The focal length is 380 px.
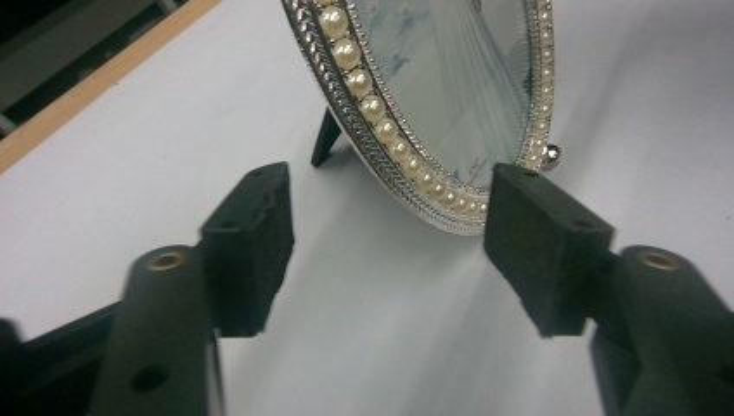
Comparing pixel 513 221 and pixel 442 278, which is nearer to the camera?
pixel 513 221

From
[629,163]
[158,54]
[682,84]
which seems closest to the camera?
[629,163]

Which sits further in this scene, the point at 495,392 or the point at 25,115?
the point at 25,115

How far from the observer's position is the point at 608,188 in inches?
7.02

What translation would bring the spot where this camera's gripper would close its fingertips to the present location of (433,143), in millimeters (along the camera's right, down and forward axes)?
(19, -18, 26)

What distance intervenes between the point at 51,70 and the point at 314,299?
1.756 m

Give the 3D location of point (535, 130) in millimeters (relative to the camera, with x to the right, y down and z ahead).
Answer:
(77, -35, 171)

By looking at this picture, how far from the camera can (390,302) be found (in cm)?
16.8

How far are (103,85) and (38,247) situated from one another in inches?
8.24

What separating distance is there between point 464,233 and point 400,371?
0.201 feet

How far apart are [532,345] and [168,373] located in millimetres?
135

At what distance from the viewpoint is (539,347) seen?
5.71 inches

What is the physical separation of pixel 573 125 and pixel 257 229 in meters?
0.192

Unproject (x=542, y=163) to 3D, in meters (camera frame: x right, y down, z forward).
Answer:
(0.087, -0.022, 0.186)

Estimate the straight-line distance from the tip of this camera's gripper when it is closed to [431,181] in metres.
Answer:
0.026

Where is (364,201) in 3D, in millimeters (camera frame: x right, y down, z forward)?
(-2, -3, 203)

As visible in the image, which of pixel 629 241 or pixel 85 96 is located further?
pixel 85 96

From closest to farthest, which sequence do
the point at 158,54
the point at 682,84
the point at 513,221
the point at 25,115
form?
1. the point at 513,221
2. the point at 682,84
3. the point at 158,54
4. the point at 25,115

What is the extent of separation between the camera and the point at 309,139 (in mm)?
241

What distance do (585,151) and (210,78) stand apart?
0.278m

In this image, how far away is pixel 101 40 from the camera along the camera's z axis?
4.935ft

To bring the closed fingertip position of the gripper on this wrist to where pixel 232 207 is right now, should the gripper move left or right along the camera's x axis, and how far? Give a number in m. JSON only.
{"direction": "left", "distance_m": 0.035}

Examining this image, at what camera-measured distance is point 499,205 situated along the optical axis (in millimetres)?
99

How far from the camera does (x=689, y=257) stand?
0.500ft

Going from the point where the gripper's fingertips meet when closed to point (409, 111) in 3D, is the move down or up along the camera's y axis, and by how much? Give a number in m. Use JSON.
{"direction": "up", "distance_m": 0.028}

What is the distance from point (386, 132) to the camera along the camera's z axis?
11.4 centimetres

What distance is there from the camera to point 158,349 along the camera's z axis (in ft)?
0.182
